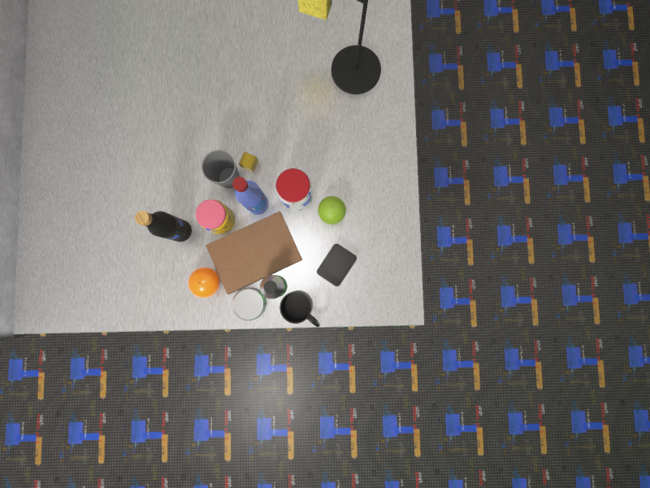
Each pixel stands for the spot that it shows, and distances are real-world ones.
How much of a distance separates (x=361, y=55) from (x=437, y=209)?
81.8 centimetres

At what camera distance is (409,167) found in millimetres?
1104

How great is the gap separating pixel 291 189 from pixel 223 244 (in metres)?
0.239

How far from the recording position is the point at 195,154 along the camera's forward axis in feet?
3.638

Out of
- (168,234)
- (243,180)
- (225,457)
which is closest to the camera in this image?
(243,180)

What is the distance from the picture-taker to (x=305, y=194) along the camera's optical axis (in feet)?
3.160

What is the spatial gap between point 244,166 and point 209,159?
0.097 metres

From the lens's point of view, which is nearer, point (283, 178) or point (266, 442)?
point (283, 178)

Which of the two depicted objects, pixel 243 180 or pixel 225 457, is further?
pixel 225 457

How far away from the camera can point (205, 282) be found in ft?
3.307

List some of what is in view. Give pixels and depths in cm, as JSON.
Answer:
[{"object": "jar", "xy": [294, 189], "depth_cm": 96.4}, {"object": "bottle", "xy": [165, 225], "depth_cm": 93.2}, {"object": "can", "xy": [249, 303], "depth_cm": 103.8}]

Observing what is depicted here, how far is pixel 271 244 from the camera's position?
1.050 meters

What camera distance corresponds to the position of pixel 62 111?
1.120 meters

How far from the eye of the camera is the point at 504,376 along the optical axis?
1677 mm

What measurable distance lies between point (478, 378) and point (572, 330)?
445 millimetres

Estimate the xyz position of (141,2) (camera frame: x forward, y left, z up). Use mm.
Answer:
(1148, 519, 682)

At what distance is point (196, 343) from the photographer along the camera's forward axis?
1692 mm

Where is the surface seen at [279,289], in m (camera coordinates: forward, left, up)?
(0.978, 0.109, -0.109)
